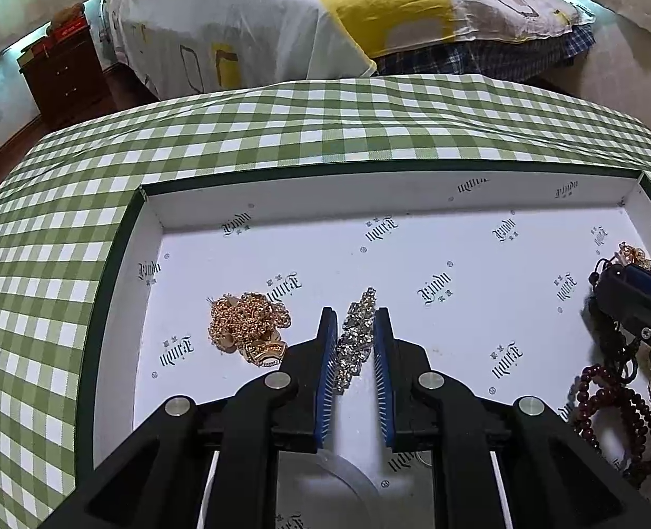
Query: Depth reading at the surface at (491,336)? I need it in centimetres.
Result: Around 13.1cm.
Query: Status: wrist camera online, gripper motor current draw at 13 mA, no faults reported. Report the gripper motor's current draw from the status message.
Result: The gripper motor is drawing 13 mA.
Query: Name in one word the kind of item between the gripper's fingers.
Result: Jewellery
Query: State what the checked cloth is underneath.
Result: The checked cloth is under a shallow white tray with a dark rim.
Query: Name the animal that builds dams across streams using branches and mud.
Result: The beaver
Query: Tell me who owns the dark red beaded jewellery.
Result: The photo can't show who owns the dark red beaded jewellery.
